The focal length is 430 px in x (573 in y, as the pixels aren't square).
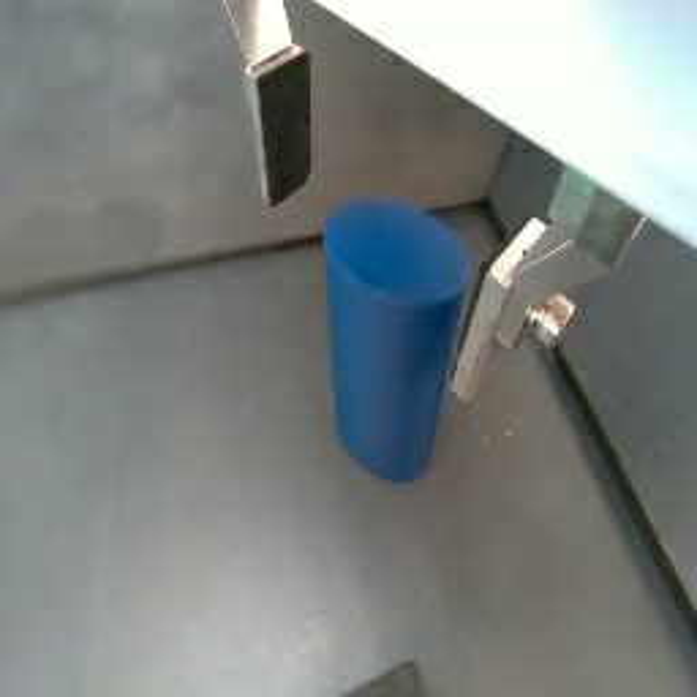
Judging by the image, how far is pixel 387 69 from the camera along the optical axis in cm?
27.8

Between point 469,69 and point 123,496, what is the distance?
0.704 feet

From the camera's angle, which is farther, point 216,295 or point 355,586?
point 216,295

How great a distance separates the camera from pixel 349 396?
18.2 cm

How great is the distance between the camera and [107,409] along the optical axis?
0.788 feet

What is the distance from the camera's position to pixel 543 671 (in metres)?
0.17

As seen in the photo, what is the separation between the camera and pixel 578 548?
19.5 cm

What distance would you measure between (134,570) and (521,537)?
18.2cm

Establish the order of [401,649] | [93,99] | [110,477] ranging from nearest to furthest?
1. [401,649]
2. [110,477]
3. [93,99]

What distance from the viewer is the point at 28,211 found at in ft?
0.88

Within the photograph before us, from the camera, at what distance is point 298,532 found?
0.20 meters

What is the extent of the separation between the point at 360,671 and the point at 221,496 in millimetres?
90

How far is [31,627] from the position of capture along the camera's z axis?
0.19 m

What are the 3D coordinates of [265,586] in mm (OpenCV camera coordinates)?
(-34, 80, 193)

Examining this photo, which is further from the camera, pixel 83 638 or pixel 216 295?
pixel 216 295

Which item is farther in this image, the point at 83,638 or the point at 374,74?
the point at 374,74

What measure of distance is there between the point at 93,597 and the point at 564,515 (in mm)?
222

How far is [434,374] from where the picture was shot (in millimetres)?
160

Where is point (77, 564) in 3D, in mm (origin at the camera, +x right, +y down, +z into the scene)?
(-125, 76, 200)

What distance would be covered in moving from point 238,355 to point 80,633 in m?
0.13

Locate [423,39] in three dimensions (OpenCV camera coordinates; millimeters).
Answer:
(16, -44, 79)

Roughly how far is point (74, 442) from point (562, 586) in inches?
9.89

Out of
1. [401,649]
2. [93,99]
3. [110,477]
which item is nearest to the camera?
[401,649]
